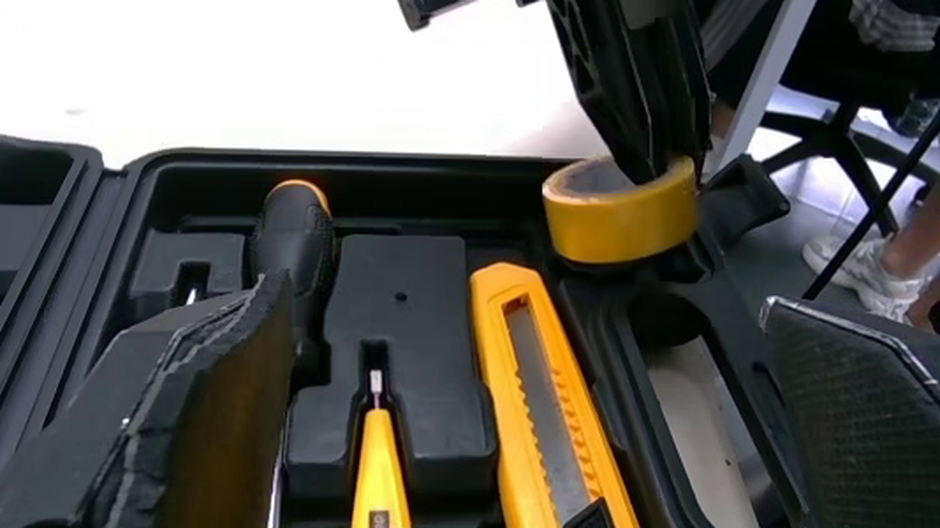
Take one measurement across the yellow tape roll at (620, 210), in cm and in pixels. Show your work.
Physical span ≈ 4.5 cm
Endpoints: (546, 210), (696, 210)
Span in the image = 696 − 546 = 150 px
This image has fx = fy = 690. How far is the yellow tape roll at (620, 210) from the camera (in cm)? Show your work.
Distance = focal length × physical span / span in the image = 690 × 4.5 / 150 = 20.7 cm
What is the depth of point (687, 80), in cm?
20.6
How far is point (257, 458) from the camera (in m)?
0.08
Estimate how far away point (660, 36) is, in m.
0.20
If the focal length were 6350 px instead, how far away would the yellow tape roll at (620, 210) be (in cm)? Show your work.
Distance = focal length × physical span / span in the image = 6350 × 4.5 / 150 = 190.5 cm
